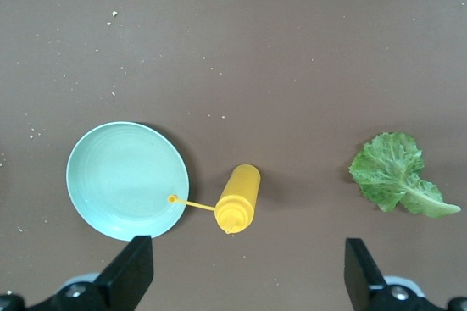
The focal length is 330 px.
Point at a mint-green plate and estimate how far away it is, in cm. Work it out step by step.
Pixel: (125, 169)
Opposite edges: (66, 181), (187, 181)
Size in the image = 187 - 66 = 121 px
Actual size: about 19.6 cm
Distance from the camera = focal length * actual size / size in the image = 330 * 19.6 / 121 = 53.5 cm
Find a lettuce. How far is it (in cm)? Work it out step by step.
Pixel: (386, 167)
Opposite edges: (371, 140), (419, 213)
Size in the image = sqrt((419 - 371)^2 + (213 - 140)^2) = 87 px
Actual size: about 13.9 cm
Distance from the camera = focal length * actual size / size in the image = 330 * 13.9 / 87 = 52.7 cm
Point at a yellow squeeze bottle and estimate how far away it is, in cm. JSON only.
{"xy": [234, 209], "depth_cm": 38.2}
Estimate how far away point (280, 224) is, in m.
0.55
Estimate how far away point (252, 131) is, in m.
0.52
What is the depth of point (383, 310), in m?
0.10
